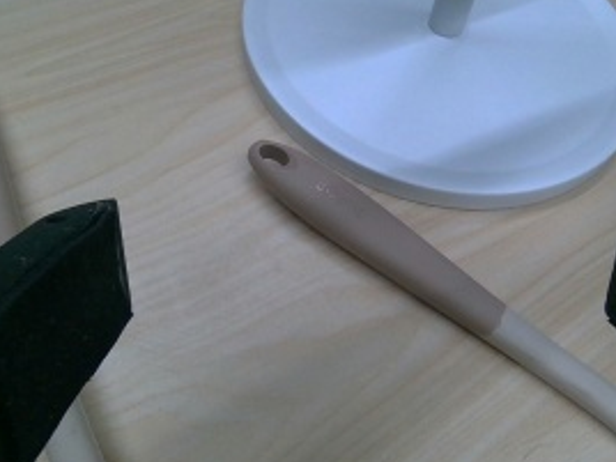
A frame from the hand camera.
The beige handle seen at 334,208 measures 2.1 centimeters across.
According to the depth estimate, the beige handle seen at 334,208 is 19.7 centimeters from the camera.
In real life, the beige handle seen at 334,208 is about 11.8 centimeters long.
